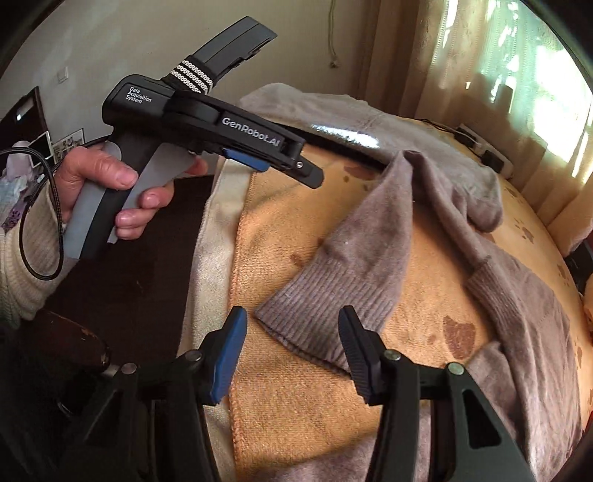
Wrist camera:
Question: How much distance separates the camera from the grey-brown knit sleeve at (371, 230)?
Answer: Around 7.0 in

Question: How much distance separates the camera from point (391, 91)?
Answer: Around 29.1 in

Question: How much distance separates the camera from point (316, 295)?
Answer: Around 5.9 in

